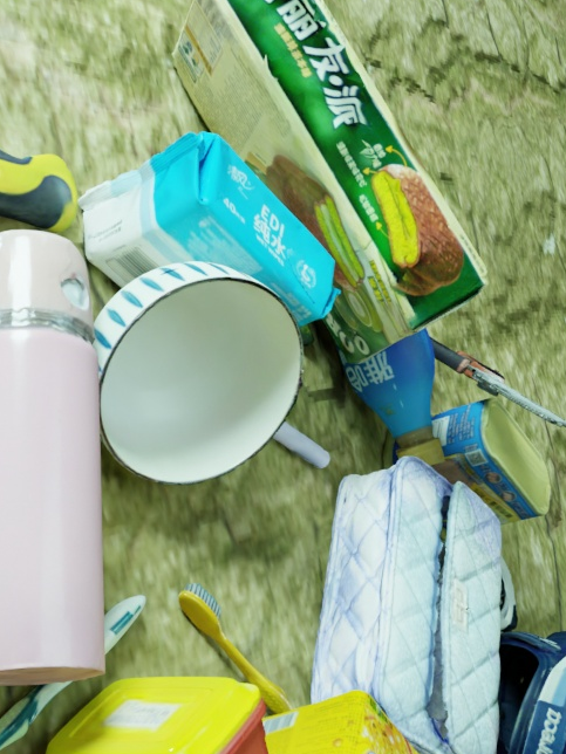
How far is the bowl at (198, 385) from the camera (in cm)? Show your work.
Edges: (193, 260), (193, 483)
Actual size ≈ 11.6 cm
Apparent size = 483 - 260 = 223 px
Focal length ≈ 1080 px
Distance from the camera = focal length × actual size / apparent size = 1080 × 11.6 / 223 = 56.2 cm
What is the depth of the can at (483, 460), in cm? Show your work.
Edges: (455, 407), (540, 516)
Actual size ≈ 10.2 cm
Apparent size = √((540 - 455)² + (516 - 407)²) = 138 px
Distance from the camera = focal length × actual size / apparent size = 1080 × 10.2 / 138 = 79.8 cm
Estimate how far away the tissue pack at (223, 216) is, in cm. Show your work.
Edges: (78, 201), (332, 258)
Actual size ≈ 14.8 cm
Apparent size = √((332 - 78)² + (258 - 201)²) = 260 px
Distance from the camera = focal length × actual size / apparent size = 1080 × 14.8 / 260 = 61.5 cm
